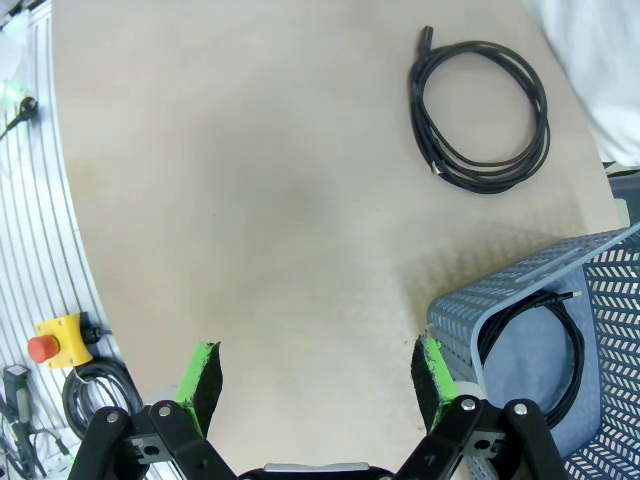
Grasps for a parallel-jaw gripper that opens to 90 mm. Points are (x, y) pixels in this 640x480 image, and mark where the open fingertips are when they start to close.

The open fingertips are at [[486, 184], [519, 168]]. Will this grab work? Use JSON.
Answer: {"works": false, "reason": "too_narrow"}

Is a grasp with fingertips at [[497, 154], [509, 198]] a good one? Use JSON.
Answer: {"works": true}

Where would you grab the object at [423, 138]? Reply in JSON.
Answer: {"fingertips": [[507, 147], [533, 186]]}

